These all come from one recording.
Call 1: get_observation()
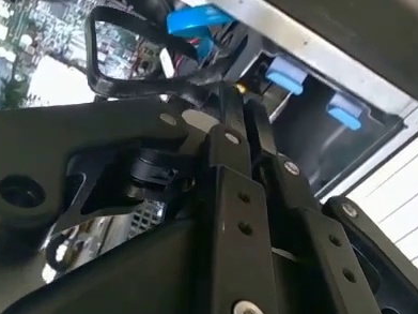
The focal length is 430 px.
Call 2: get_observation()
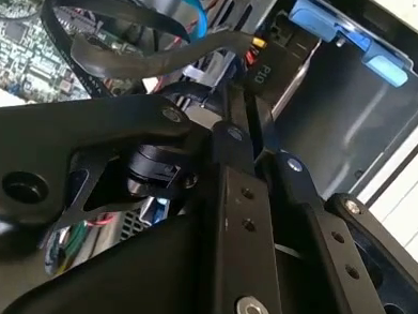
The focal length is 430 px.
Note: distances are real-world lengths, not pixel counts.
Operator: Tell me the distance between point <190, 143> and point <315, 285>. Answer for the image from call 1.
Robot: 2.0 inches
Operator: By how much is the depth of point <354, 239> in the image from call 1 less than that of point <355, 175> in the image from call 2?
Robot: 2.6 inches
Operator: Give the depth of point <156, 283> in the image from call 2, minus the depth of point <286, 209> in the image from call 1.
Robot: -1.4 inches
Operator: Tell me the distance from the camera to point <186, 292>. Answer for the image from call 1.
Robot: 3.0 inches
